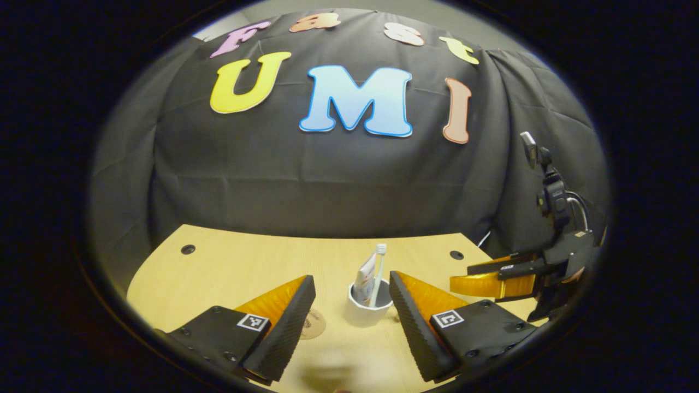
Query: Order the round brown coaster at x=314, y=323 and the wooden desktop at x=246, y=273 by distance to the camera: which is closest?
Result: The round brown coaster.
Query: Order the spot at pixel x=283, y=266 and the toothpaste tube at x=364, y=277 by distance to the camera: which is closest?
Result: The toothpaste tube at x=364, y=277.
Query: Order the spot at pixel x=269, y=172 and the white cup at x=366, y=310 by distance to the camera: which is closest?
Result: The white cup at x=366, y=310.
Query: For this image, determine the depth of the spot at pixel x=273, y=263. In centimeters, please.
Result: 46.0 cm.
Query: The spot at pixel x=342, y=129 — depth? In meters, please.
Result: 0.609 m.
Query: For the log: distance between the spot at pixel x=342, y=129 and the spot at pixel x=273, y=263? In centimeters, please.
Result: 58.1 cm.
